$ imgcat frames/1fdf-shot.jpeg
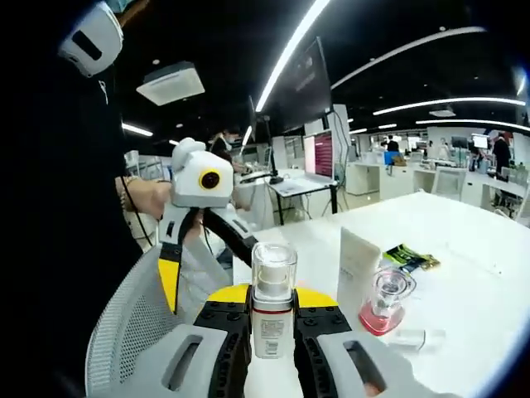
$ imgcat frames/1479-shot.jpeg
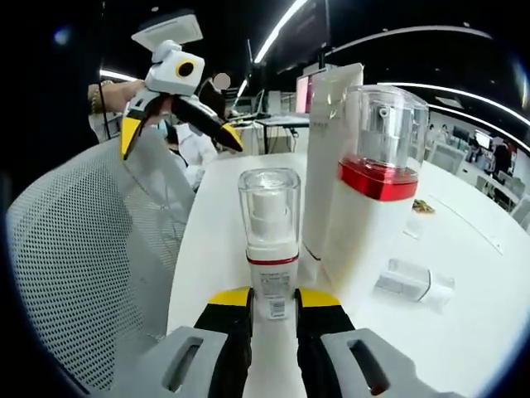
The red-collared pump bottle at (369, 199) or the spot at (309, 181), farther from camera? The spot at (309, 181)
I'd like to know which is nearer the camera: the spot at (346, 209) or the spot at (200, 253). The spot at (346, 209)
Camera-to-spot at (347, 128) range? 8.9 cm
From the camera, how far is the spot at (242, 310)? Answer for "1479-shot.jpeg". 7.5 cm
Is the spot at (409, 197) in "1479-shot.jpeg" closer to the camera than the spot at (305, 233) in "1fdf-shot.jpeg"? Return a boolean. True
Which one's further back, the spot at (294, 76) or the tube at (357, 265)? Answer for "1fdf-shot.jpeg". The spot at (294, 76)
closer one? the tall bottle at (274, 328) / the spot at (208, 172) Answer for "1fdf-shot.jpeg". The tall bottle at (274, 328)
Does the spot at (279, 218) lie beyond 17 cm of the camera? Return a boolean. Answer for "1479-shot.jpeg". False
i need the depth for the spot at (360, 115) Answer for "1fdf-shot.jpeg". 457.7 cm
